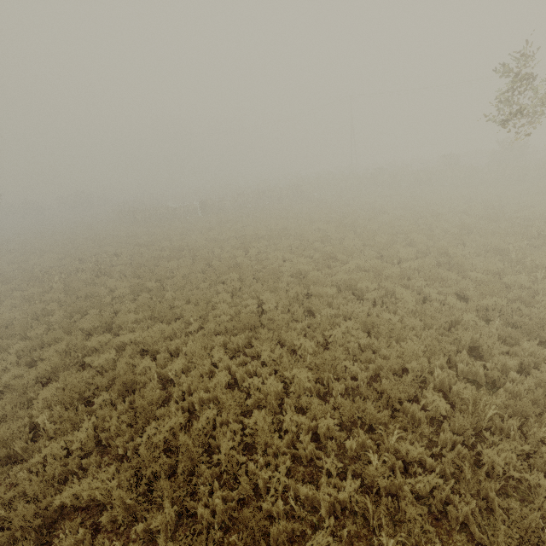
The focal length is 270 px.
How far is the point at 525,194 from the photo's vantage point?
18.5 m

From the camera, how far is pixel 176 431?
530cm

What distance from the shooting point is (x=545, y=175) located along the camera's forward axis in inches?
859

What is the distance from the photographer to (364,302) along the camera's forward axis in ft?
29.2

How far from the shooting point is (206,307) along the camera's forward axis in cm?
966

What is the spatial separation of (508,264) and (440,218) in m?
6.20

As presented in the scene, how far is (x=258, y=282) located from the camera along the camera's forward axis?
10781 mm

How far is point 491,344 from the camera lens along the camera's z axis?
20.1ft

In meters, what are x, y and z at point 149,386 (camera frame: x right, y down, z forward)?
(-2.95, 2.73, 6.54)

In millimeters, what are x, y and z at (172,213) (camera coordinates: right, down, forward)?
(-10385, -6142, 28281)

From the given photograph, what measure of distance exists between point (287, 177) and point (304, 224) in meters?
33.2

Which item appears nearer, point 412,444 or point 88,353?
point 412,444

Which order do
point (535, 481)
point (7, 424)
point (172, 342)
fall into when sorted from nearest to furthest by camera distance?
point (535, 481), point (7, 424), point (172, 342)

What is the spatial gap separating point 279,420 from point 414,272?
7.58m

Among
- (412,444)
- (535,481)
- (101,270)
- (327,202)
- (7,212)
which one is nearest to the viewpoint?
(535,481)

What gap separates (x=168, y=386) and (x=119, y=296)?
741cm

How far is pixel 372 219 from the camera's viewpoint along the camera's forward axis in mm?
17656

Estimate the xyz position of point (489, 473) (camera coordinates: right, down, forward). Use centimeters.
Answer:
(333, 308, 420)

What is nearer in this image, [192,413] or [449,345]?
[192,413]

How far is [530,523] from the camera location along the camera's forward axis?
3.53 m

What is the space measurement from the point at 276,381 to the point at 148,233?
19571 millimetres

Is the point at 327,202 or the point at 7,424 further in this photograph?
the point at 327,202
